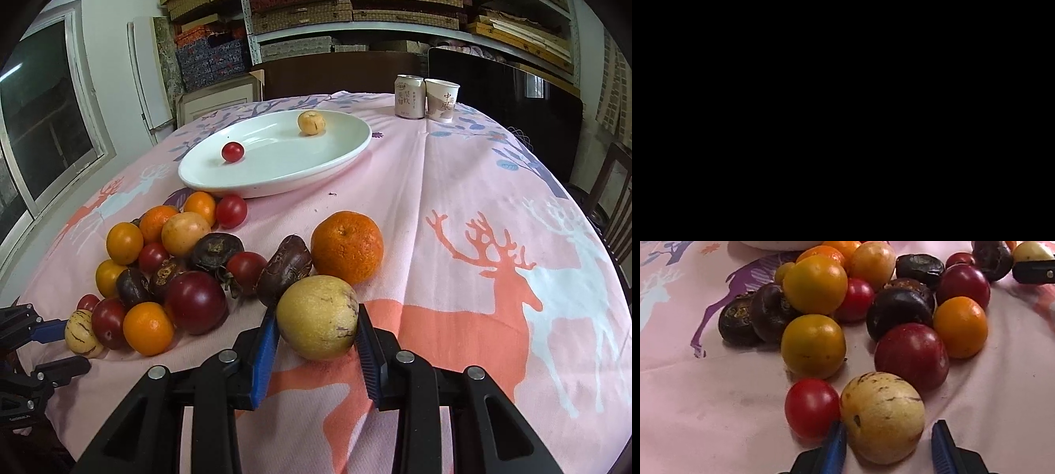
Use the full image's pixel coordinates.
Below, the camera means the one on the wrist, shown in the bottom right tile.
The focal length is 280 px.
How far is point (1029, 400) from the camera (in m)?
0.142
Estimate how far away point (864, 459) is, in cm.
12.5
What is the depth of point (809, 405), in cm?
12.3
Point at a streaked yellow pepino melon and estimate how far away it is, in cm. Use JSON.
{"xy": [882, 418], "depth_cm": 10.7}
